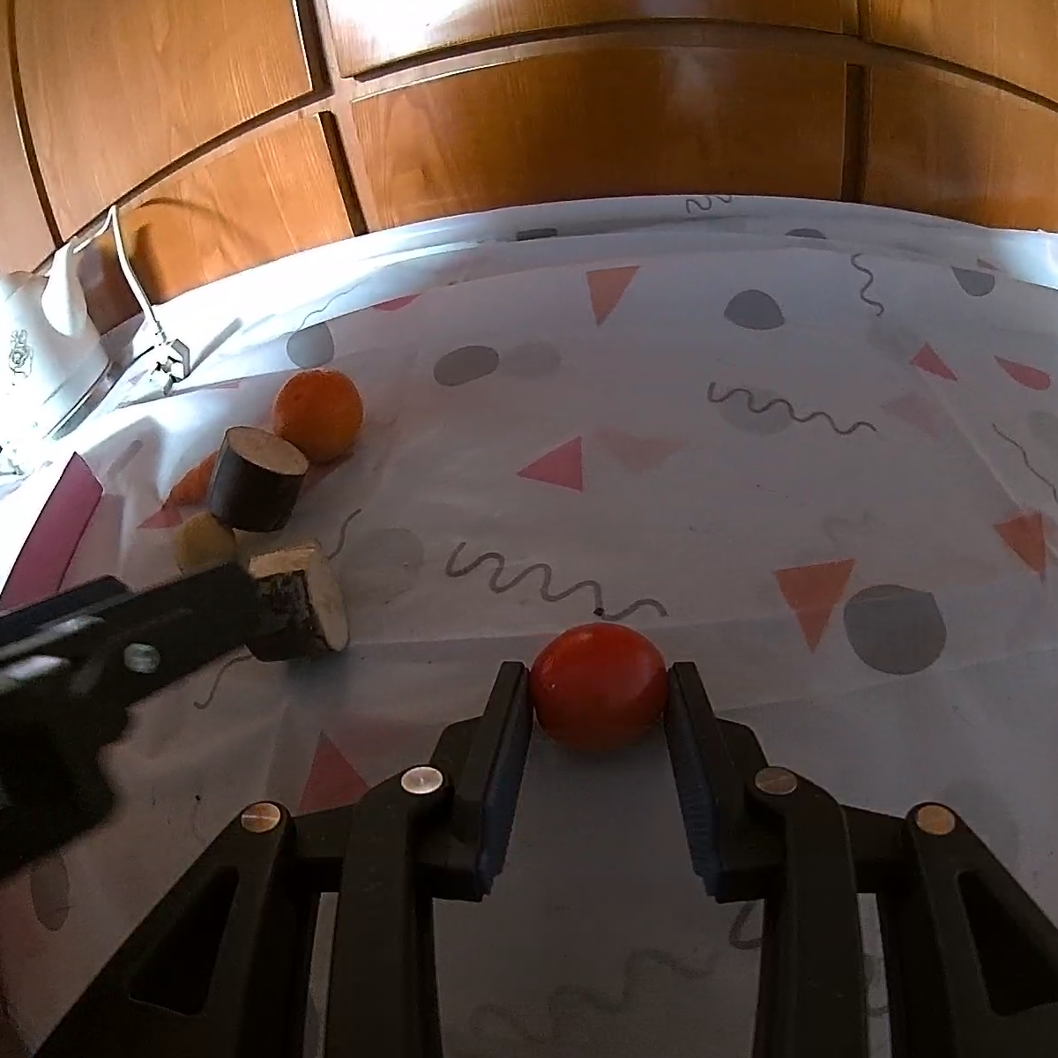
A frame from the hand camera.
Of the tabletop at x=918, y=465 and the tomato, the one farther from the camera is the tabletop.
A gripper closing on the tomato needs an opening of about 29 millimetres.
